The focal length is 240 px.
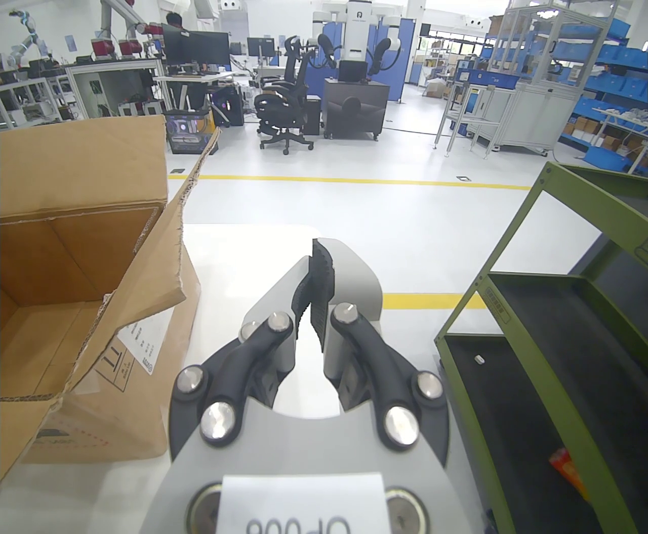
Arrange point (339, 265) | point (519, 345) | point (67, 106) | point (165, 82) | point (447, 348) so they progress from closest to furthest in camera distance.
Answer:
point (339, 265), point (519, 345), point (447, 348), point (165, 82), point (67, 106)

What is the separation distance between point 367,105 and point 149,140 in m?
3.411

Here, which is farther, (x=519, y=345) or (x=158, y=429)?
(x=519, y=345)

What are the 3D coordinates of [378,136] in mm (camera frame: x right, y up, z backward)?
(962, 1777, -3444)

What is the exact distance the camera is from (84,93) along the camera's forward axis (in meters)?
2.601

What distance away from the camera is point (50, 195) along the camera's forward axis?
11.35 inches

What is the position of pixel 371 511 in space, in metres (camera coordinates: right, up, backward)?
(0.012, -0.050, -0.044)

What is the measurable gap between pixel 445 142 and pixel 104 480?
4203 millimetres

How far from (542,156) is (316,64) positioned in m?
3.632

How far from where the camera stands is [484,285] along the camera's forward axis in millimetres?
664

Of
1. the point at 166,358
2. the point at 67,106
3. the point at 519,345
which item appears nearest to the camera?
the point at 166,358

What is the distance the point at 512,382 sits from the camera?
757 millimetres

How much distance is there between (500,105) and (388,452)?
13.815ft

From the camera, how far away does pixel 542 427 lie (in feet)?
2.132

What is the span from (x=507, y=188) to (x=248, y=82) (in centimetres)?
403.8

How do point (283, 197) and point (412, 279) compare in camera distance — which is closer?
point (412, 279)

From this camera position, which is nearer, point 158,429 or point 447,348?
point 158,429

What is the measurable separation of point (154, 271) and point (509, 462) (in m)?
0.942

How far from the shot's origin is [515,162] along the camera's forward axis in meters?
2.945

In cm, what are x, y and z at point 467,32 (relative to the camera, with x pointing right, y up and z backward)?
(323.4, 468.1, -449.3)

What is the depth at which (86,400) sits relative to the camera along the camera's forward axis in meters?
0.154

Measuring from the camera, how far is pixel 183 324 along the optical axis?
32.2cm

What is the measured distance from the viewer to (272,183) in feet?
7.197
